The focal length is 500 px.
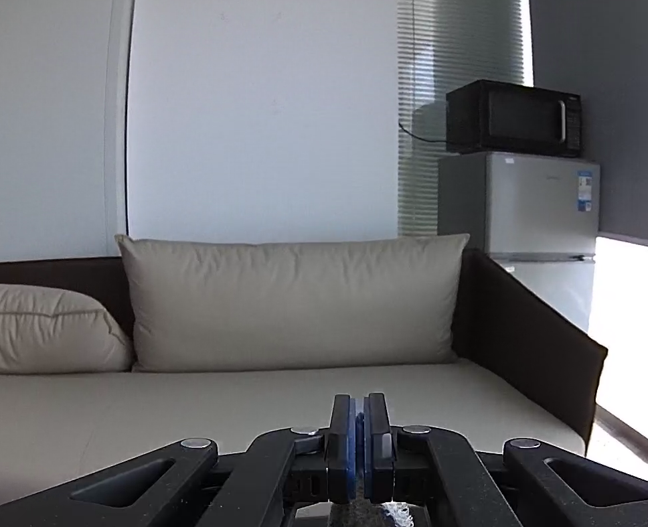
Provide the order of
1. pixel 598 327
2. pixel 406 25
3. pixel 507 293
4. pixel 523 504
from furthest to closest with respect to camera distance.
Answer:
pixel 406 25, pixel 598 327, pixel 507 293, pixel 523 504

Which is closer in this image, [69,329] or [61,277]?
[69,329]

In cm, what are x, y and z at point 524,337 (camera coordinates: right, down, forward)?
(50.7, 18.5, 118.6)

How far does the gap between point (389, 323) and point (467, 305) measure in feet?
1.00

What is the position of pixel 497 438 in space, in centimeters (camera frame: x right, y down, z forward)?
(35.0, 35.6, 93.1)

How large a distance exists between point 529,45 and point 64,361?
221.6 centimetres

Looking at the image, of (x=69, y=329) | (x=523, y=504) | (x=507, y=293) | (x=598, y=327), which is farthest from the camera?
(x=598, y=327)

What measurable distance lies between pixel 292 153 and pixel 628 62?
1.19 meters

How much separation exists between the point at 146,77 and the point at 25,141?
1.606 ft

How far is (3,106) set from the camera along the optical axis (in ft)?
4.81

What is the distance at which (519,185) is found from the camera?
1.55 m

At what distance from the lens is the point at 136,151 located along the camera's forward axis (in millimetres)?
1576

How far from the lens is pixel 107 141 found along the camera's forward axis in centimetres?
153.5

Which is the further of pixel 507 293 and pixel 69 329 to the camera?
pixel 507 293

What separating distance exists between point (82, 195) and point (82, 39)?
0.55m

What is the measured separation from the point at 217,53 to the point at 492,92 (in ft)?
3.13

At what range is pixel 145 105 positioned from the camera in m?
1.55

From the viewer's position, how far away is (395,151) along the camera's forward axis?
163.9 centimetres

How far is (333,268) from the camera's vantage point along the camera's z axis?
1351 mm

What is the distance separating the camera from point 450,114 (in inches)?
74.03

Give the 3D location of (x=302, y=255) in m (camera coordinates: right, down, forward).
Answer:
(-0.060, -0.022, 1.364)

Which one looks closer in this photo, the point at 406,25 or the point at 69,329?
the point at 69,329

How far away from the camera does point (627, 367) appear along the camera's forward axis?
1.50 metres
